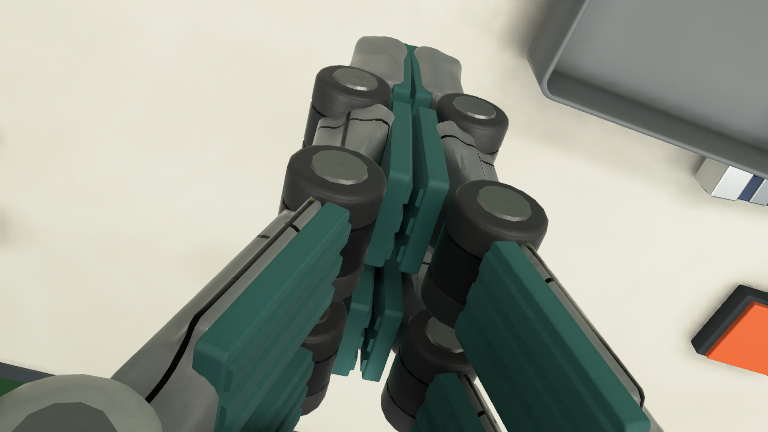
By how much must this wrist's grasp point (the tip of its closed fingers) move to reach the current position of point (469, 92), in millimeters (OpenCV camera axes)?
(79, -103, 446)

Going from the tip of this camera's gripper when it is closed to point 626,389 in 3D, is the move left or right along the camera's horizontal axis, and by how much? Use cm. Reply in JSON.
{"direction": "right", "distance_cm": 2.7}

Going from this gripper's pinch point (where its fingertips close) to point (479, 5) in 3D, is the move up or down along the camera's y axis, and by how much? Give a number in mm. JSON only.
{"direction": "up", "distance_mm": 169}

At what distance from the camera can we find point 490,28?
0.561 meters

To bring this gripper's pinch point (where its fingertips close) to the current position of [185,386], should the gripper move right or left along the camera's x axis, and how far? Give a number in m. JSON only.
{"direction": "left", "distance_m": 0.020}

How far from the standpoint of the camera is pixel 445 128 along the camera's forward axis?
0.115 m

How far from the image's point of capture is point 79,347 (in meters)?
0.789

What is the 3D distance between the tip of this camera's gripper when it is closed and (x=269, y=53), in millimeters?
461

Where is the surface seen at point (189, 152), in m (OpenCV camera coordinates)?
(-0.193, -0.063, 0.635)

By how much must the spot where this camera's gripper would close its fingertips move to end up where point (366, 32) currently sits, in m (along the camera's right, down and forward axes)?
(-0.016, -0.150, 0.416)

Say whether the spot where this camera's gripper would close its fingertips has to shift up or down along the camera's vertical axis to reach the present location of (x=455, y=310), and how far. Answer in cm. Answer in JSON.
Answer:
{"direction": "down", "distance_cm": 2.7}

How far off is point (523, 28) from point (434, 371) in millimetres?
504

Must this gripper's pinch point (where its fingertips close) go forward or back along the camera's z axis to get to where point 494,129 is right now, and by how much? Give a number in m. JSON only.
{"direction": "back", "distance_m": 0.028}

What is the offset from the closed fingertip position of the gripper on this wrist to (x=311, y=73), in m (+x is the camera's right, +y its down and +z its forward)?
(-0.067, -0.119, 0.438)

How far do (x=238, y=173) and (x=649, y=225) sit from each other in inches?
16.97

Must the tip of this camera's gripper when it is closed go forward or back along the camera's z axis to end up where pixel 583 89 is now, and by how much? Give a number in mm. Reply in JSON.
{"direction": "forward", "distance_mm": 409}

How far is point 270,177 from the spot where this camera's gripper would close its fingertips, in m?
0.514

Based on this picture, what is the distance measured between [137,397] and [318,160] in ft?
0.153

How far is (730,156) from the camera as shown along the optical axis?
21.83 inches

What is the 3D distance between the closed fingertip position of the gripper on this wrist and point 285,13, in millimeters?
448
